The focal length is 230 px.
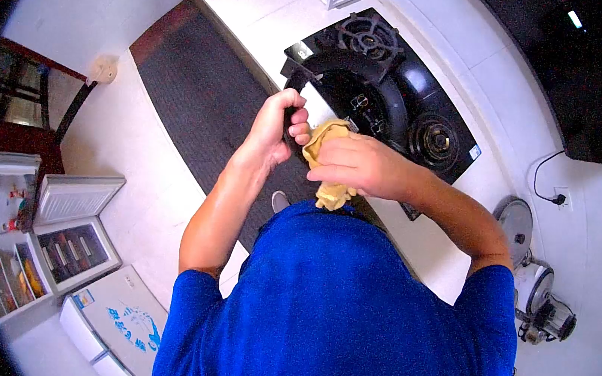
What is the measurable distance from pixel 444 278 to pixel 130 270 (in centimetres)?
229.2

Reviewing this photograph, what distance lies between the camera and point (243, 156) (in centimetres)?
30.1

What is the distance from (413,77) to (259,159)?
685 millimetres

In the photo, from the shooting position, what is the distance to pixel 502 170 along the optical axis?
69.4 cm

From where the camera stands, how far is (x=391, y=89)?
2.195 ft

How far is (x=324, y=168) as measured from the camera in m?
0.287

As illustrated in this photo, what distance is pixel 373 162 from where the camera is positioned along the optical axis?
0.883 ft

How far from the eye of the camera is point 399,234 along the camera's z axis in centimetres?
73.4

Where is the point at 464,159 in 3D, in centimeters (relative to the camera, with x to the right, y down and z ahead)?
(61.2, -10.7, 70.3)

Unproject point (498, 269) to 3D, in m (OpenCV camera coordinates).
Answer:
(0.300, 0.130, 0.240)

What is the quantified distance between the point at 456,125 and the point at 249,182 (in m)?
0.780

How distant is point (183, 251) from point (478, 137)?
3.374 ft

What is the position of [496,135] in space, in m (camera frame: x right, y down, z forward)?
(0.758, -0.203, 0.636)

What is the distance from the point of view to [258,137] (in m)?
0.296

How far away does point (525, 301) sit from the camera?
0.565 m

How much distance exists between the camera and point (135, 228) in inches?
63.80

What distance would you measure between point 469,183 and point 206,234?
879 mm
